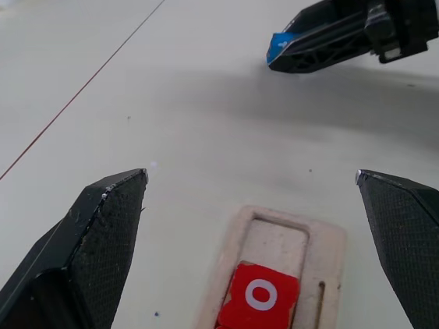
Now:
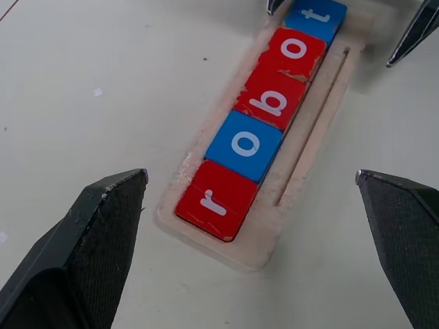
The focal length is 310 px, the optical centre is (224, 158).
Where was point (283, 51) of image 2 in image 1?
[250, 298]
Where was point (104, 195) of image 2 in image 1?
on the gripper
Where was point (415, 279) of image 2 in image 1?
on the gripper
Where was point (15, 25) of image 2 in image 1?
out of view
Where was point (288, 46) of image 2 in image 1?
[256, 289]
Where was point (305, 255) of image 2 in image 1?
out of view
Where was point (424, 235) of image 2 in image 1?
on the gripper
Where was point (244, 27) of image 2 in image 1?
[203, 253]
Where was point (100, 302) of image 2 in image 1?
on the gripper
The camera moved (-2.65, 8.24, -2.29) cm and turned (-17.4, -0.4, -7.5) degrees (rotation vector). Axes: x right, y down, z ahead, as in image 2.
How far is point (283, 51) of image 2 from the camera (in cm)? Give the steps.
In image 1: (250, 298)
Lens distortion: small
Corrected for the turn = (250, 298) rotated by (17.4, 0.4, 7.5) degrees = (239, 198)
Shift in y = 198 - 51 = 147 px
Pixels from centre = 198 - 158 = 40 px
Depth = (focal length * move down - pixels from centre * move ahead) / shift = (310 * 8.24 - 40 * (-2.29)) / 147 = (2554.4 - (-91.6)) / 147 = 2646 / 147 = 18.0 cm
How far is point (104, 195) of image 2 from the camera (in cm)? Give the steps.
In image 1: it moves with the camera, so can't triangulate
Depth ≈ 7.0 cm
